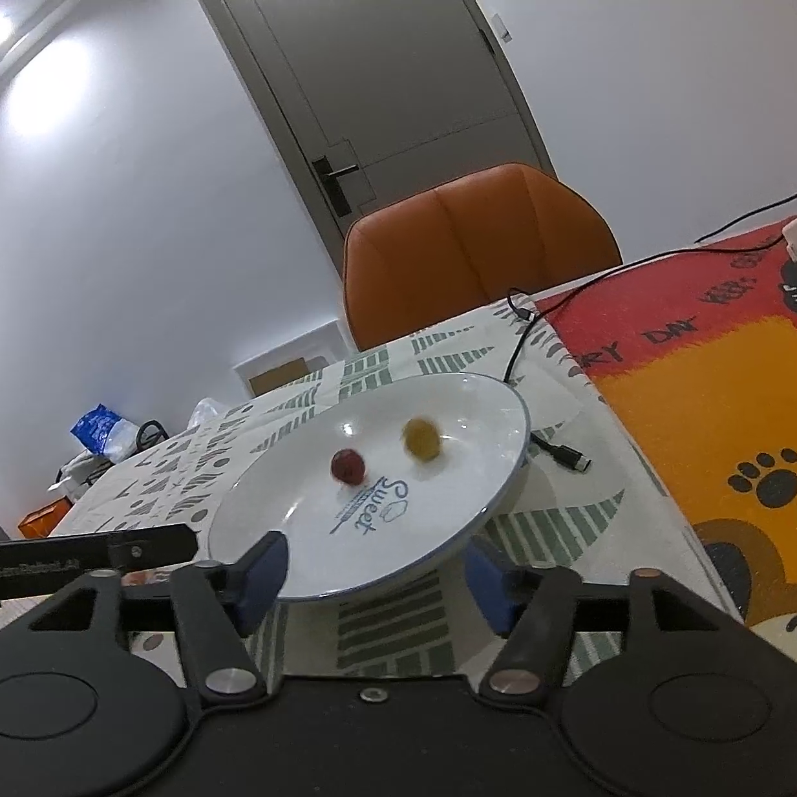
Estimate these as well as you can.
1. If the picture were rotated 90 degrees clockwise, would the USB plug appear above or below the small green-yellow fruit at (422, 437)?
Below.
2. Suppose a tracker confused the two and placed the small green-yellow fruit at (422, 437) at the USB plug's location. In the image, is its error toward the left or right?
Right.
